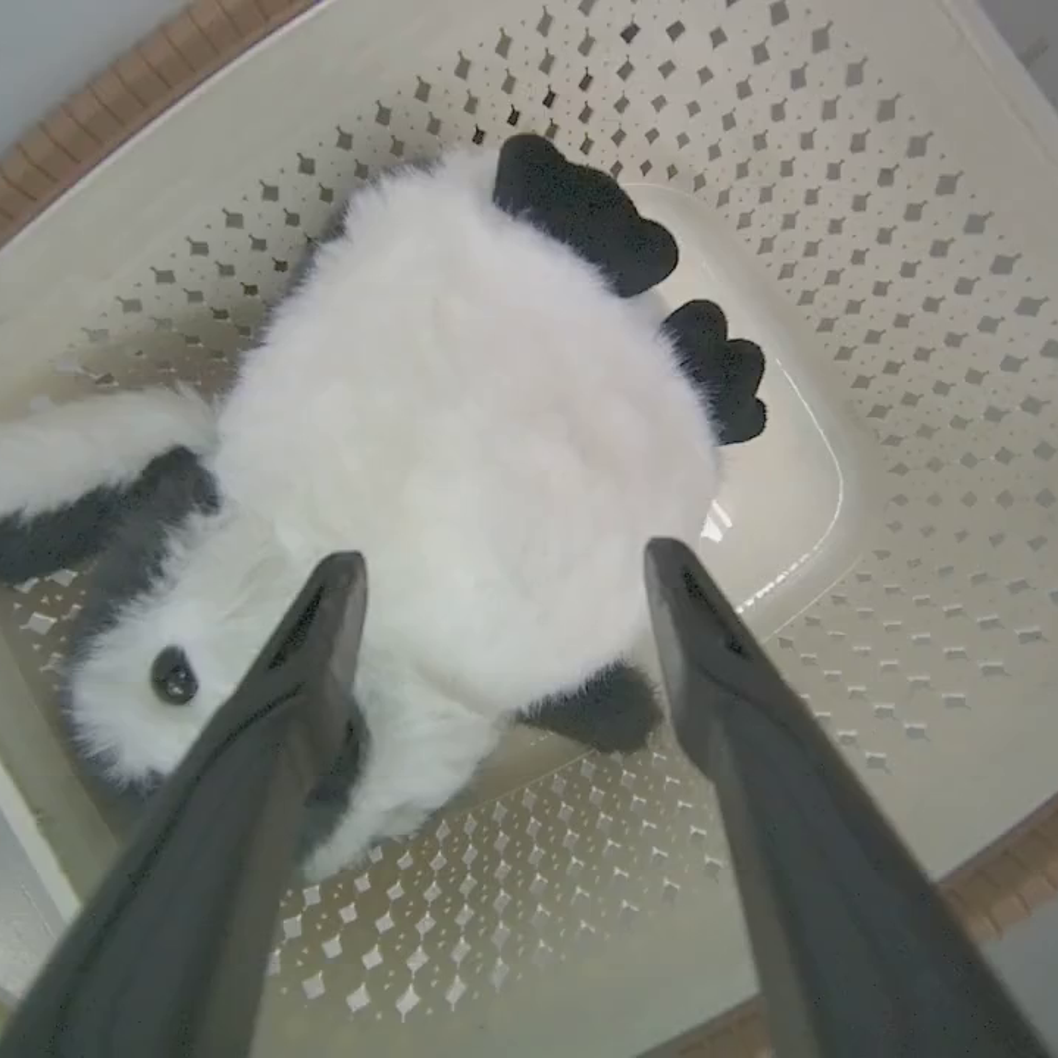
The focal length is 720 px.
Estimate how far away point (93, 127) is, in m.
0.161
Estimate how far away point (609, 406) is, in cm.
18.9
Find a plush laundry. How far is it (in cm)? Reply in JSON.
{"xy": [478, 428], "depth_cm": 17.8}
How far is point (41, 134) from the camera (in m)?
0.160
